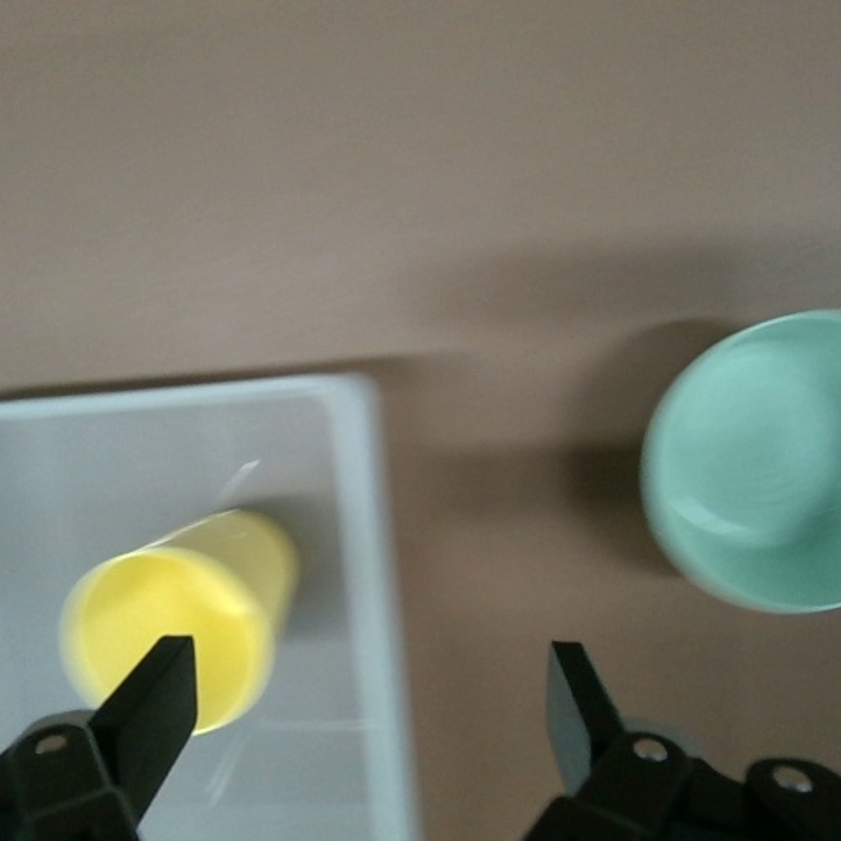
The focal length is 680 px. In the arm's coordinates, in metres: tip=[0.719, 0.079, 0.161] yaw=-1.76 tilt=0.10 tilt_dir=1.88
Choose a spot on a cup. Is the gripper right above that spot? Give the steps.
Cup: at (805, 473)
Going straight down, the gripper lands at: (425, 509)
Offset right in the picture ≈ 0.175 m
Offset up in the picture ≈ 0.018 m
Picture right, in the arm's axes = (cos(yaw), sin(yaw)) = (cos(-1.76), sin(-1.76)) = (-0.188, -0.982)
Picture up, in the arm's axes = (-sin(yaw), cos(yaw)) = (0.982, -0.188)
Move = offset right × picture right + offset up × picture up = 0.175 × (-0.188, -0.982) + 0.018 × (0.982, -0.188) = (-0.015, -0.175) m
Goal = tip + move = (0.719, 0.079) + (-0.015, -0.175) = (0.704, -0.096) m
Length of the move = √((-0.015)² + (-0.175)²) = 0.176 m
Lined up (within 0.02 m)? 0.176 ≥ 0.02, so no
